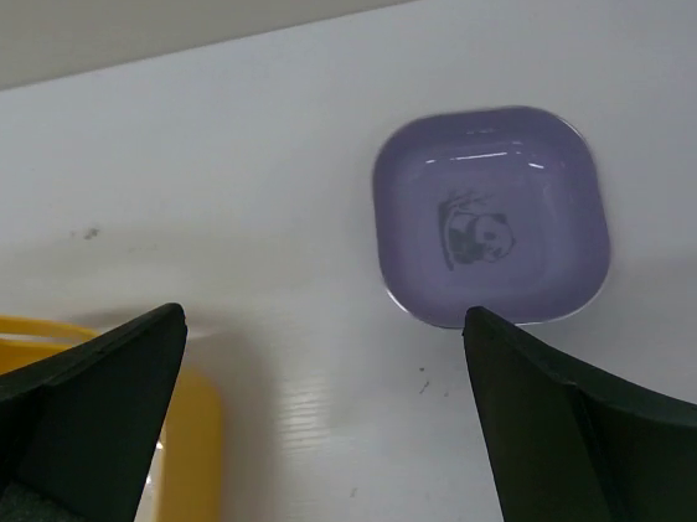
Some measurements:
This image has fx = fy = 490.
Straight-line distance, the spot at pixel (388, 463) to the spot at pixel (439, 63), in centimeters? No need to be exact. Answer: Close to 29 centimeters.
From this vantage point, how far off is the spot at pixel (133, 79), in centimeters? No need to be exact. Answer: 40 centimeters.
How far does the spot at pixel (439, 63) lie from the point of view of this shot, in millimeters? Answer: I'd say 373 millimeters.
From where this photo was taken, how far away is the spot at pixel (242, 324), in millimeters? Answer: It's about 343 millimeters away.
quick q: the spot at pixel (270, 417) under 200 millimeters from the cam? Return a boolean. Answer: False
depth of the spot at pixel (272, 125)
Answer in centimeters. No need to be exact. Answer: The depth is 38 centimeters.
